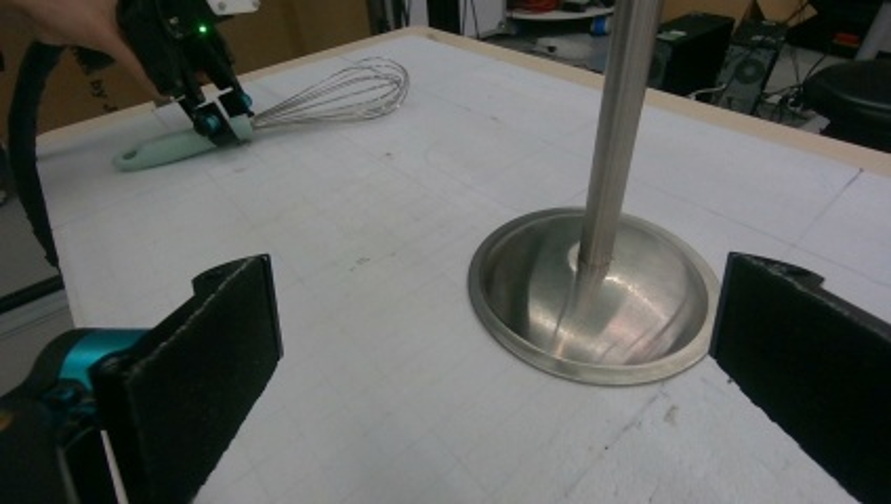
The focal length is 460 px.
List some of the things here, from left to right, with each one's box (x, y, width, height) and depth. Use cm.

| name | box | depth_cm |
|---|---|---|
| cardboard box | [0, 0, 370, 139] | 179.9 |
| metal bowl | [469, 208, 250, 176] | 24.5 |
| metal pole | [578, 0, 84, 269] | 18.2 |
| black computer tower | [647, 13, 86, 84] | 153.0 |
| black computer tower | [714, 21, 72, 92] | 146.3 |
| black stool | [803, 59, 88, 94] | 92.1 |

